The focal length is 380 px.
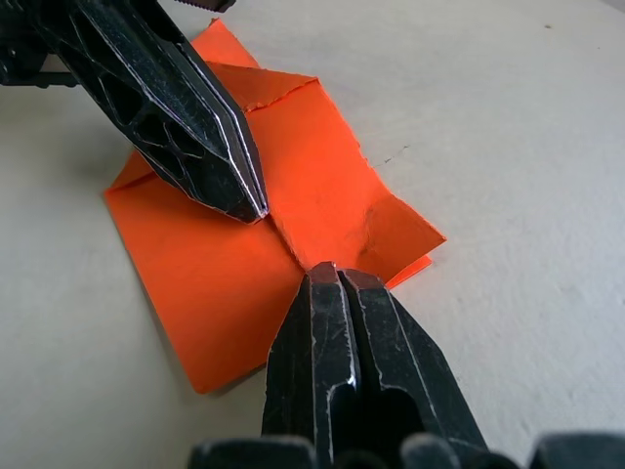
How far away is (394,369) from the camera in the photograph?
6.1 cm

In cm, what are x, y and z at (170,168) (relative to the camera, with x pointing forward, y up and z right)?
(10.9, 1.8, -4.1)

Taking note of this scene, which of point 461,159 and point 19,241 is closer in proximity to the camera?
point 19,241

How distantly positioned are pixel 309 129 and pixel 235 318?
0.075 meters

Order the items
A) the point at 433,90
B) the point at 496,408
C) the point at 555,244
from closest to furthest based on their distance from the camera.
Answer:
1. the point at 496,408
2. the point at 555,244
3. the point at 433,90

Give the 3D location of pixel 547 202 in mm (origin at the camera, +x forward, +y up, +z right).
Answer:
(139, 11, 86)

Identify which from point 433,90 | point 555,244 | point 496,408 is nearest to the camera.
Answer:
point 496,408

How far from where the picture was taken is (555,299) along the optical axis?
11.5 centimetres

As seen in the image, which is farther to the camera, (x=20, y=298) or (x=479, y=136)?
(x=479, y=136)

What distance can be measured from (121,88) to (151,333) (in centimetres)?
6.7

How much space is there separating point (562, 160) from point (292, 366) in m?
0.147

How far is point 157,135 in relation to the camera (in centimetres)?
10.6

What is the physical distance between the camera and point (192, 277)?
11.0cm

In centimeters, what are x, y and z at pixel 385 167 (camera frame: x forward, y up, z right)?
(14.2, 2.4, 2.7)

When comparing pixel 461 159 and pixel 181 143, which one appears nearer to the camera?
pixel 181 143

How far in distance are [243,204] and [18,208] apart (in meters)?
0.077

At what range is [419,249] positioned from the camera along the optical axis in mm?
117

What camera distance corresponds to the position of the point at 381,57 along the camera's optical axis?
19.8 centimetres

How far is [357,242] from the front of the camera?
0.122 metres

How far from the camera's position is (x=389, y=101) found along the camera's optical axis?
171 mm

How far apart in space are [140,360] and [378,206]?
0.276ft

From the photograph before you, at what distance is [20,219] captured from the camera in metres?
0.119

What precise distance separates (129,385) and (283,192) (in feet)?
0.233
